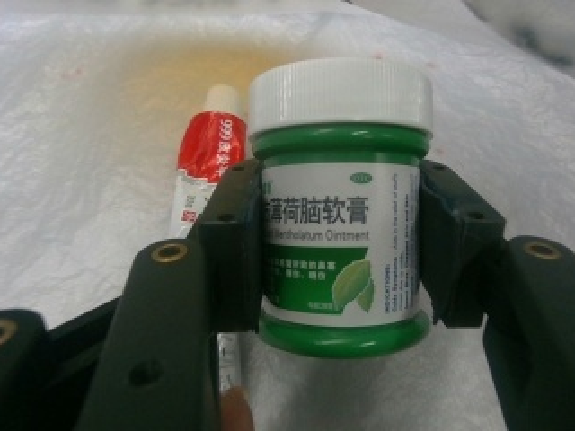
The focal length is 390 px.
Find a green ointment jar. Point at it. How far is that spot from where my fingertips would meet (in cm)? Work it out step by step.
Where the fingertips would meet: pixel (332, 199), depth ≈ 10.8 cm
Green ointment jar: pixel (338, 112), depth ≈ 8.0 cm
Forward = object depth - fingertip depth = 8.0 - 10.8 = -2.8 cm
Right of the fingertips ≈ 0.0 cm
Down from the fingertips ≈ -1.7 cm
Straight-line distance = sqrt(forward^2 + right^2 + down^2) = sqrt((-2.8)^2 + 0.0^2 + (-1.7)^2) = 3.3 cm
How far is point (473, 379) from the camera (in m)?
0.11
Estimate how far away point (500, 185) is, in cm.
15.2
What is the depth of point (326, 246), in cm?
8.3
